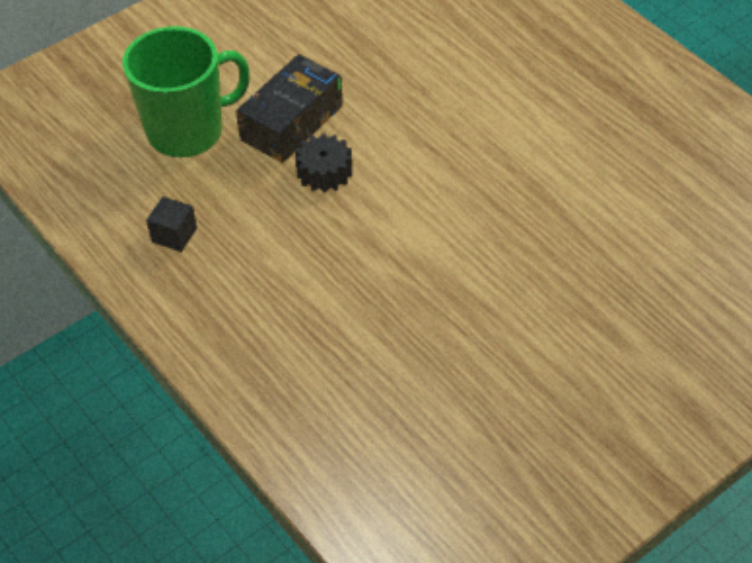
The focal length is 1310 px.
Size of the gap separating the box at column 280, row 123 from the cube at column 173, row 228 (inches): 4 inches
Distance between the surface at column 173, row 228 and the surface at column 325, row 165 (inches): 6 inches
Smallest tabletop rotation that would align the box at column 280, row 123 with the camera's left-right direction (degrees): 54 degrees
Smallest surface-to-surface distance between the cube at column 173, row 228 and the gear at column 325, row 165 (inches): 4 inches
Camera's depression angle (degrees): 52 degrees
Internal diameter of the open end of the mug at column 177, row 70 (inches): 3 inches
